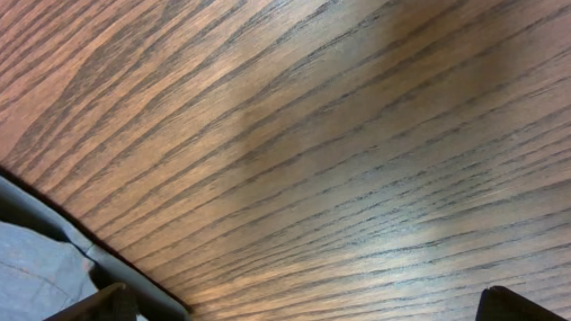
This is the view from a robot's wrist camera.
Query: How far back from the lens is the grey cloth @ x=23, y=257, in centimeters? Just the number.
Result: 20.3
Query: The grey cloth @ x=23, y=257 — left of the gripper or not? (yes/no)
Result: yes
